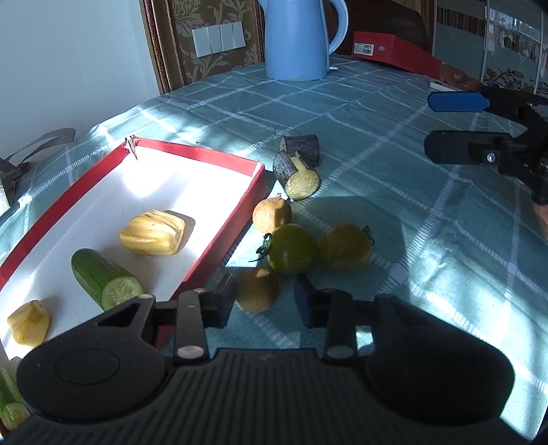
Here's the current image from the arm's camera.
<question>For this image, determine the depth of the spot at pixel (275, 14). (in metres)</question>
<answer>0.423</answer>
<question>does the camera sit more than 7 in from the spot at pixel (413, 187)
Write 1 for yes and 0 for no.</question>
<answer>1</answer>
